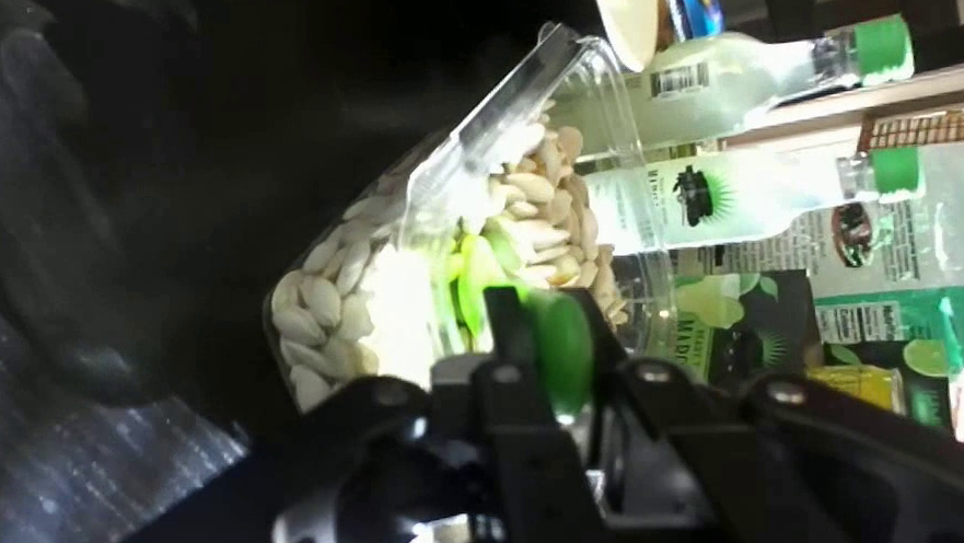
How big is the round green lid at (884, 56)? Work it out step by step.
Actual size ≈ 2.6 cm
Edges: (878, 20), (889, 82)
Size in pixels = √((889 − 878)² + (82 − 20)²) = 63 px
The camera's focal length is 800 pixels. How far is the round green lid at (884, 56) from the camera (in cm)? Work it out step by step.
Distance from the camera = focal length × actual size / size in pixels = 800 × 2.6 / 63 = 33.0 cm
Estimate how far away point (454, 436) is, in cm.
12.0
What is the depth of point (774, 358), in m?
0.377
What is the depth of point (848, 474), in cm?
11.0
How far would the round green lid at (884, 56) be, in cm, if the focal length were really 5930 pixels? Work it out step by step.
Distance from the camera = focal length × actual size / size in pixels = 5930 × 2.6 / 63 = 244.7 cm
